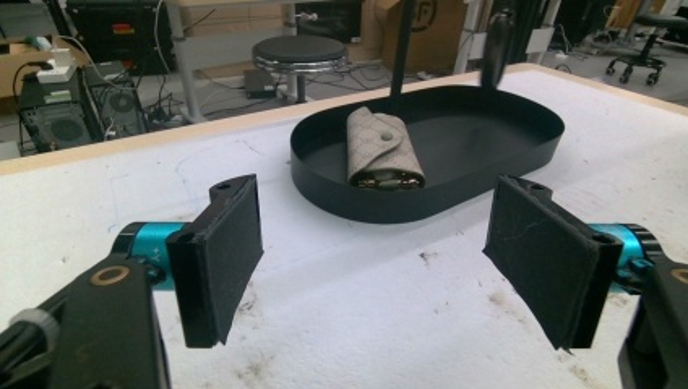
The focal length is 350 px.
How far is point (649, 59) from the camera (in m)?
2.904
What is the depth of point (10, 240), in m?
0.238
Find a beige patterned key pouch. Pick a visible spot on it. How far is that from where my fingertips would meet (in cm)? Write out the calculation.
Where the fingertips would meet: pixel (374, 217), depth ≈ 11.4 cm
Beige patterned key pouch: pixel (385, 169), depth ≈ 27.9 cm
Ahead = object depth - fingertip depth = 27.9 - 11.4 = 16.5 cm
Right of the fingertips ≈ 2.3 cm
Down from the fingertips ≈ -2.7 cm
Total distance = sqrt(ahead^2 + right^2 + down^2) = sqrt(16.5^2 + 2.3^2 + (-2.7)^2) = 16.9 cm
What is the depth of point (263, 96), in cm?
213.6
